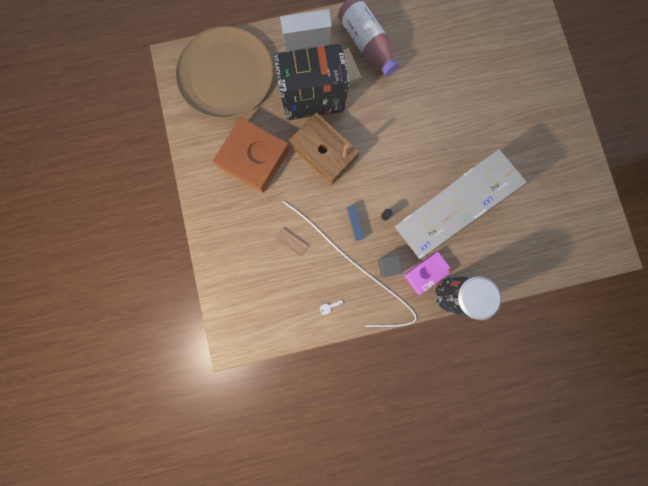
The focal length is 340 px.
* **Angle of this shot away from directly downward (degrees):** 6°
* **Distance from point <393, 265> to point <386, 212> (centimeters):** 9.7 cm
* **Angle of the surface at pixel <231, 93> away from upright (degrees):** 90°
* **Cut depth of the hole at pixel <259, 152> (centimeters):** 0.6 cm
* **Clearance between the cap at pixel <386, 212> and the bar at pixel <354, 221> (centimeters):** 4.5 cm
